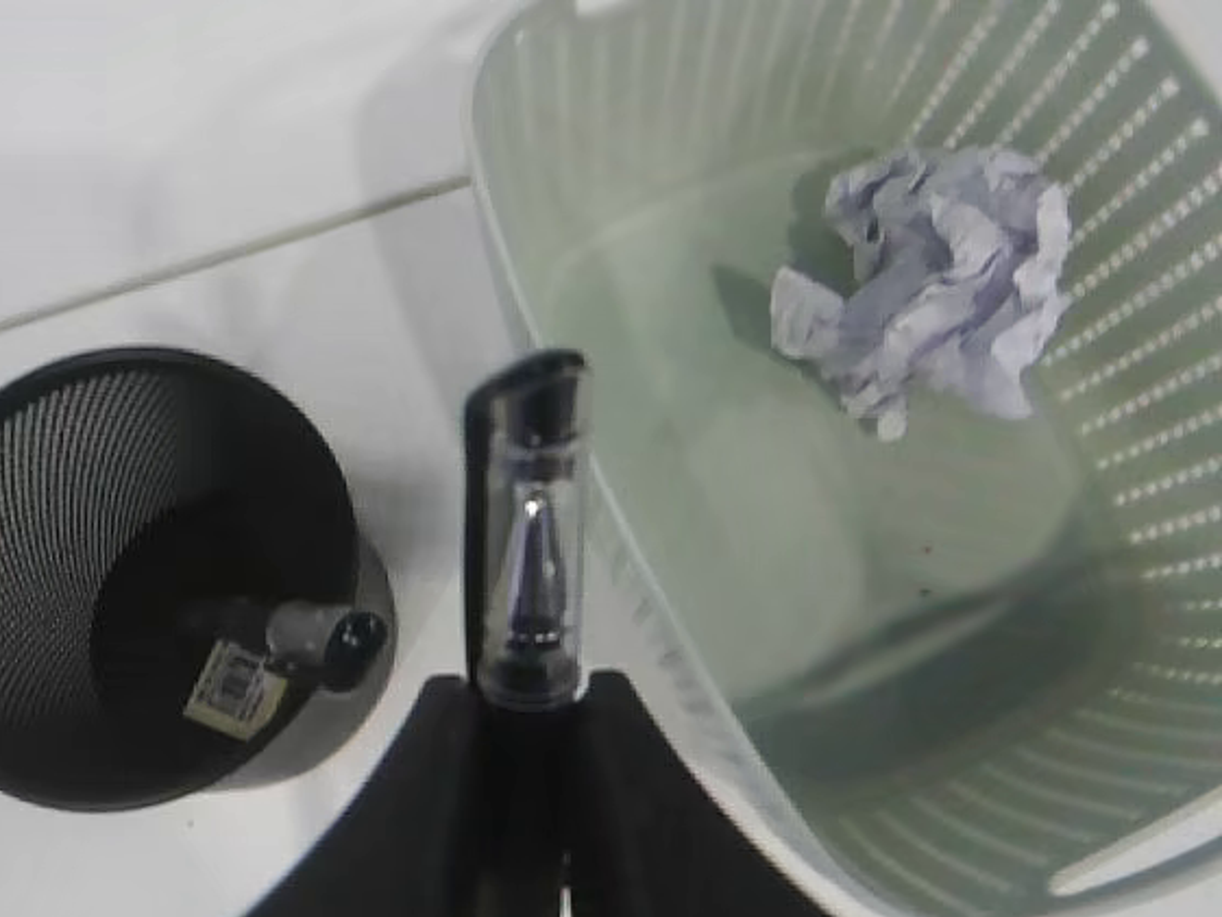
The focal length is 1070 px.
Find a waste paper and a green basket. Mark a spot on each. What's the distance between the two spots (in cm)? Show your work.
Waste paper: pixel (939, 271), depth ≈ 25.8 cm
Green basket: pixel (1135, 722), depth ≈ 26.2 cm
Difference in the image plane ≈ 11.9 cm
Depth difference = 26.2 - 25.8 = 0.4 cm
Total distance = sqrt(difference in the image plane^2 + depth difference^2) = sqrt(11.9^2 + 0.4^2) = 11.9 cm
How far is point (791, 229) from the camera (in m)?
0.315
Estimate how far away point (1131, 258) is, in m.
0.261
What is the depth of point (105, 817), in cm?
27.7
